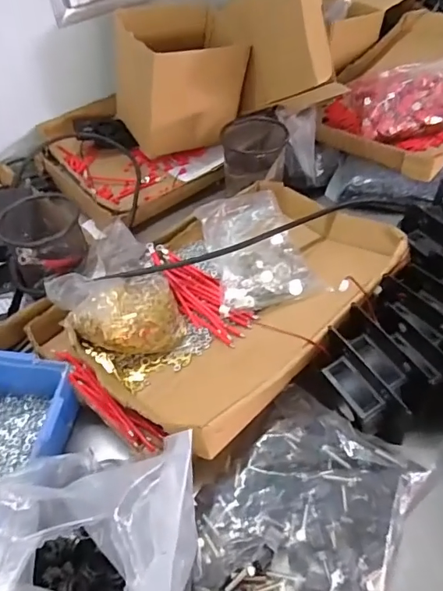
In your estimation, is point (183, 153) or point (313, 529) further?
point (183, 153)

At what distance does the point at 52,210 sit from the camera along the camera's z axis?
642mm

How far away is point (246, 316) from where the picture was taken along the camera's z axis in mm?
492

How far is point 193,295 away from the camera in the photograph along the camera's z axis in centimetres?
52.3

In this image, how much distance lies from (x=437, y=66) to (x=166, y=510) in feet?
2.290

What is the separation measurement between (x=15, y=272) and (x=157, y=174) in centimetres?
25.7

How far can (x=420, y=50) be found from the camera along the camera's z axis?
0.818 m

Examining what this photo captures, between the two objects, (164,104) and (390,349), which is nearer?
(390,349)

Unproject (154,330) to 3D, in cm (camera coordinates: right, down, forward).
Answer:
(-6.7, 3.5, 47.1)

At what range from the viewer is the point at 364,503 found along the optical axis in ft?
1.207

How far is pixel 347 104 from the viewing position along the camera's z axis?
73.7 centimetres

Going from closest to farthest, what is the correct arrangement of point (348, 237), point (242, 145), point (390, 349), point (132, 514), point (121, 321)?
point (132, 514) < point (390, 349) < point (121, 321) < point (348, 237) < point (242, 145)

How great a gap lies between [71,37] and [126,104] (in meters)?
0.120

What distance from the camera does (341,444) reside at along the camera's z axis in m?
0.402

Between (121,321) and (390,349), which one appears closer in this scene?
(390,349)

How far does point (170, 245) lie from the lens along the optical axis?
0.564m

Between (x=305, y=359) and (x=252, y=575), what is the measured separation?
17.0cm

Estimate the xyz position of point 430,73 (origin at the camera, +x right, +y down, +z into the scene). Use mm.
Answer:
(300, -318, 671)

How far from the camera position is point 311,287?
1.647 ft

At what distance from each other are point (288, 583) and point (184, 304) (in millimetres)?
280

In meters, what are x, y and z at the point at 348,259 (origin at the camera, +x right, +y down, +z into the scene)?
(0.140, -0.040, 0.518)

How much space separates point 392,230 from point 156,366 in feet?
0.955

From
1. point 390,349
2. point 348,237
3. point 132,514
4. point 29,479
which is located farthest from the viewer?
point 348,237
